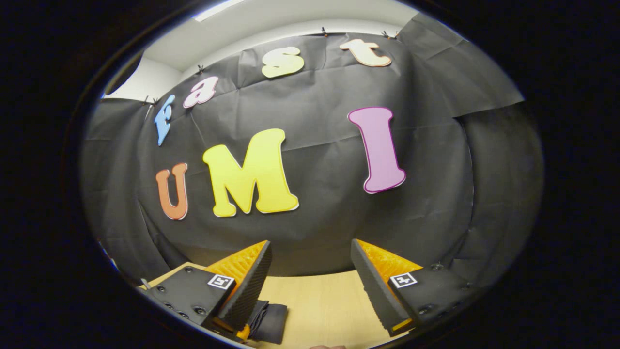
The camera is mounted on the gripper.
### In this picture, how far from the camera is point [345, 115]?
About 478 mm from the camera.

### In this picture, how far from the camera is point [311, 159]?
About 485 mm from the camera.

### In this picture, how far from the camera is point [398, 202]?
About 481 mm from the camera.

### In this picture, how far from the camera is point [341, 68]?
About 489 mm from the camera.

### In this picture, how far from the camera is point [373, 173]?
About 458 mm from the camera.

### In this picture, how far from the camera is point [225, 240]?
About 522 mm from the camera.

